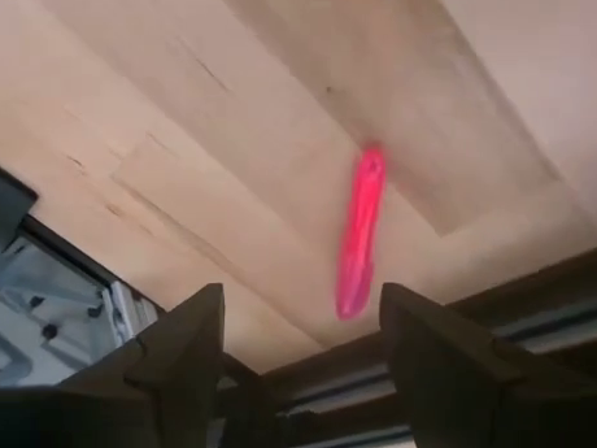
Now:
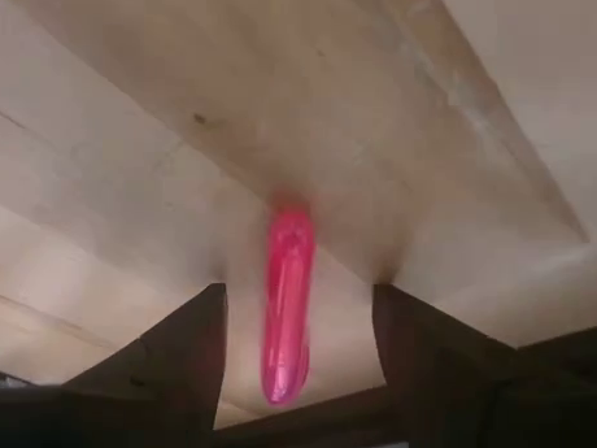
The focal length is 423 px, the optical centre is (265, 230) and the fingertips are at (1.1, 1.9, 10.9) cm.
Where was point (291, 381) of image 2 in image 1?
[358, 295]
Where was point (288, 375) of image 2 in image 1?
[358, 287]
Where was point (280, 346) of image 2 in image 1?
[358, 252]
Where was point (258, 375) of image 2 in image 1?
[334, 288]
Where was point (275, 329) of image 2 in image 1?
[353, 237]
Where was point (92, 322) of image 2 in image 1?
[227, 247]
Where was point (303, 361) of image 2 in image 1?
[366, 271]
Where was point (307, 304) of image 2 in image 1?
[376, 220]
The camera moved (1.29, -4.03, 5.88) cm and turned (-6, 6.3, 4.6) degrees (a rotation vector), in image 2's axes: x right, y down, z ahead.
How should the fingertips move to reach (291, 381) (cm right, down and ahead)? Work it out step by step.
Match in image 1: (358, 295)
Lens distortion: small
Without the rotation = (358, 295) rotated by (6, -6.3, -4.6) degrees = (313, 244)
Parallax in y = 244 - 381 = -137 px
Pixels from centre = 244 - 230 = 14 px
Depth = (focal length × move down - pixels from centre × move ahead) / parallax = (423 × (-4.03) - 14 × 5.88) / (-137) = (-1704.69 - 82.32) / (-137) = -1787.01 / (-137) = 13.0 cm
Right of the camera = (x - centre x) × depth / focal length = (291 - 265) × 13.0 / 423 = 0.8 cm
Down from the camera = (y - centre y) × depth / focal length = (381 - 230) × 13.0 / 423 = 4.6 cm
Offset = (right, down, depth) - fingertips = (0.8, 4.6, 13.0) - (1.1, 1.9, 10.9) = (-0.3, 2.7, 2.1) cm
Between the fingers? no
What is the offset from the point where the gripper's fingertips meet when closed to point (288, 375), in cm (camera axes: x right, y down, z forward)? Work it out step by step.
Match in image 1: (358, 287)
Lens distortion: small
Without the rotation = (358, 287) rotated by (6, -6.3, -4.6) degrees = (312, 236)
Parallax in y = 236 - 375 = -139 px
Pixels from centre = 236 - 230 = 6 px
Depth = (focal length × move down - pixels from centre × move ahead) / parallax = (423 × (-4.03) - 6 × 5.88) / (-139) = (-1704.69 - 35.28) / (-139) = -1739.97 / (-139) = 12.5 cm
Right of the camera = (x - centre x) × depth / focal length = (288 - 265) × 12.5 / 423 = 0.7 cm
Down from the camera = (y - centre y) × depth / focal length = (375 - 230) × 12.5 / 423 = 4.3 cm
Offset = (right, down, depth) - fingertips = (0.7, 4.3, 12.5) - (1.1, 1.9, 10.9) = (-0.4, 2.4, 1.6) cm
Between the fingers? no
